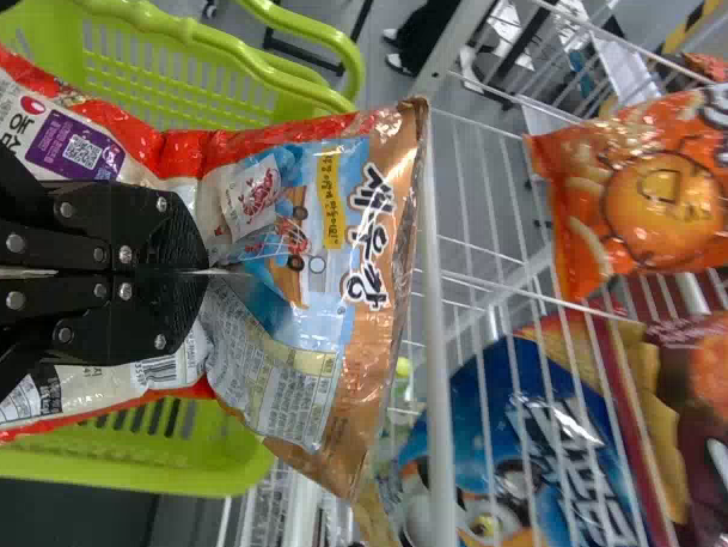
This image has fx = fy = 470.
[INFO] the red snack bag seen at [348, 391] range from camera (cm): 17
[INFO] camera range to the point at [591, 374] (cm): 33
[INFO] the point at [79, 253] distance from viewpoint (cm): 11
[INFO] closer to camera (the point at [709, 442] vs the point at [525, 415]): point at [709, 442]
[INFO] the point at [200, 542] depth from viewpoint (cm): 89
